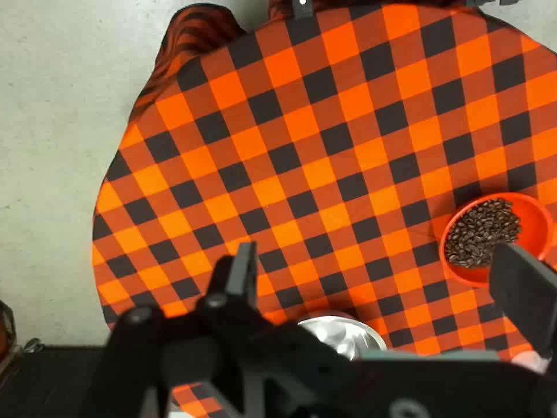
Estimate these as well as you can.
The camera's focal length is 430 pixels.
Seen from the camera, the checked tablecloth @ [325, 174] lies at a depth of 65 cm.
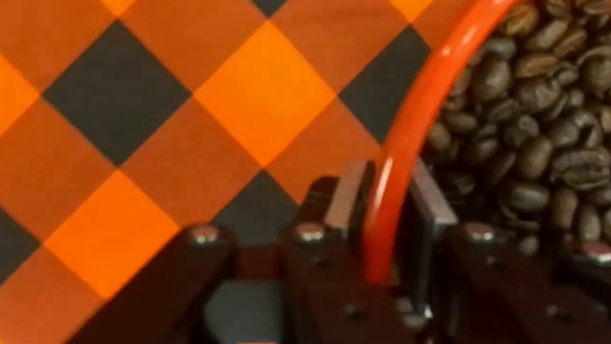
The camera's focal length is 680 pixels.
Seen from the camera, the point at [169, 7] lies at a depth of 25 cm.
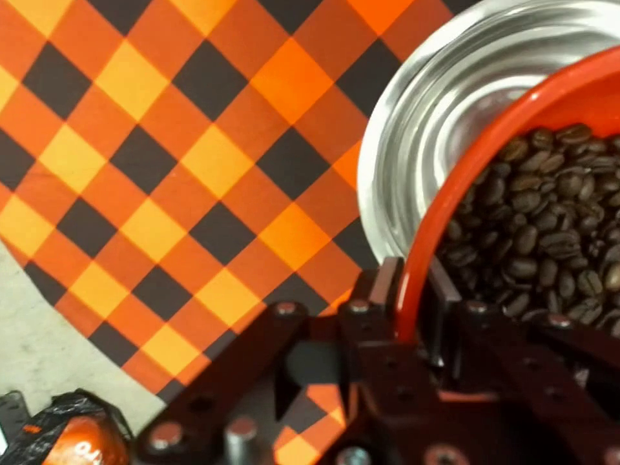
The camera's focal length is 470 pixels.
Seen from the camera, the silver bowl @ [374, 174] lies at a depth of 26 cm.
